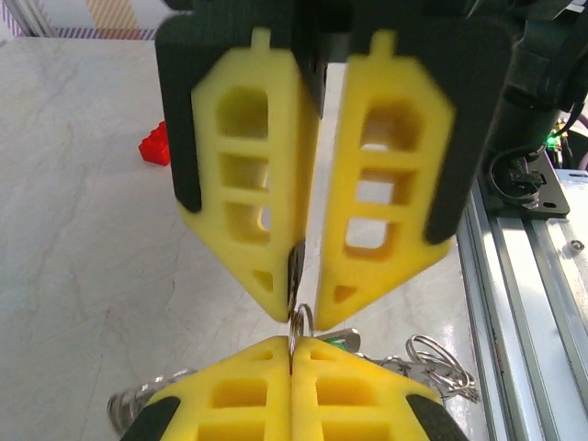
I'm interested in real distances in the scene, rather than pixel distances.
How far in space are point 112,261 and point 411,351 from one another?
257 mm

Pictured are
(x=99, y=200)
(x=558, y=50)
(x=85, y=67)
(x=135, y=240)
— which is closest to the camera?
(x=558, y=50)

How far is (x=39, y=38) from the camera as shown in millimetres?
633

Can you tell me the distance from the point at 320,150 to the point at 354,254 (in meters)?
0.34

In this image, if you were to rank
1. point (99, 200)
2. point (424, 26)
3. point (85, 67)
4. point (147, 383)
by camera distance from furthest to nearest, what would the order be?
point (85, 67) > point (99, 200) > point (147, 383) > point (424, 26)

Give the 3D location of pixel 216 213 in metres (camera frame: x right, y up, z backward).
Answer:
(-0.016, 0.002, -0.080)

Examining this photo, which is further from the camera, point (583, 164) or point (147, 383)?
point (583, 164)

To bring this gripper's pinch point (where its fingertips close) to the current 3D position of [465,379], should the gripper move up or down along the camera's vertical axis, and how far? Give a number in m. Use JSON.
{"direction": "down", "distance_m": 0.072}

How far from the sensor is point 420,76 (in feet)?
0.20

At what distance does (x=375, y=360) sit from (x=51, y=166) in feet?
1.30

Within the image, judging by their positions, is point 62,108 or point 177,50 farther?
point 62,108

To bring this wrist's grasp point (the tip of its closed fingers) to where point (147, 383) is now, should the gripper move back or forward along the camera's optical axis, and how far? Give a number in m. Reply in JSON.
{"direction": "forward", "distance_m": 0.156}

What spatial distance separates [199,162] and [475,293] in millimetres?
276

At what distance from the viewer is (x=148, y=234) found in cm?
33.5

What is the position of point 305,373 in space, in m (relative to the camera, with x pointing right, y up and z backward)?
(0.003, -0.030, -0.071)

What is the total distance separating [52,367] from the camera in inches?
10.22

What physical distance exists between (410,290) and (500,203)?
127 mm

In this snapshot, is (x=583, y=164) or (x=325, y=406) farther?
(x=583, y=164)

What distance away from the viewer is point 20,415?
24.0 centimetres

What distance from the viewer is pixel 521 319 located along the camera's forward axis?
0.27 metres

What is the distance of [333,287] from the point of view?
0.266 feet

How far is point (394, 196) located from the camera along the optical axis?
0.249 feet

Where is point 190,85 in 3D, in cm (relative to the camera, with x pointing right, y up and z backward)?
(-1.9, 2.6, -6.9)

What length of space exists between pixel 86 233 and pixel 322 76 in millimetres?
312

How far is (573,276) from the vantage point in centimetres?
28.7

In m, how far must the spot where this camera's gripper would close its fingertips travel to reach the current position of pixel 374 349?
0.18

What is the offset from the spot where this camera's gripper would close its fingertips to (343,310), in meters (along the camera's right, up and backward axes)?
(0.012, 0.014, 0.009)
